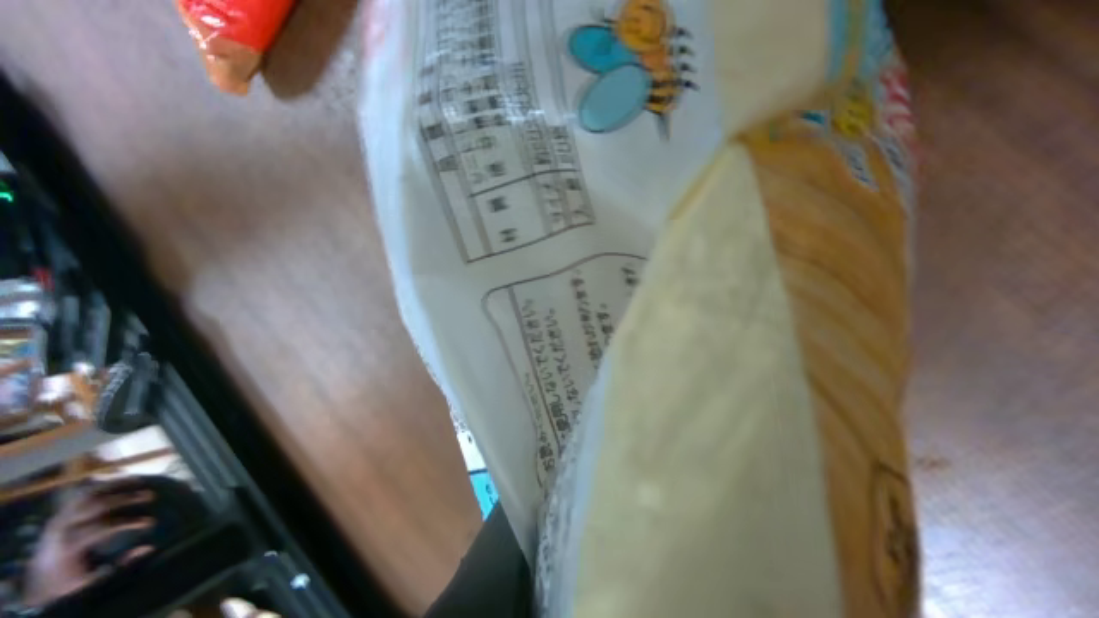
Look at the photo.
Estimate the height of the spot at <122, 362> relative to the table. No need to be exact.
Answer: About 3 cm.
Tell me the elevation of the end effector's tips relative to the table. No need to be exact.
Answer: About 8 cm.
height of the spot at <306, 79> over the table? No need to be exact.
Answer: About 0 cm.
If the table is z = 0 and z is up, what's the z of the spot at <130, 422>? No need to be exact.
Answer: About 3 cm.
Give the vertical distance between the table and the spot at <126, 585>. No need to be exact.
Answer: About 7 cm.
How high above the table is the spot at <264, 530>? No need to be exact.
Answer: About 2 cm.
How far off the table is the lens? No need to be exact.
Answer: About 15 cm.
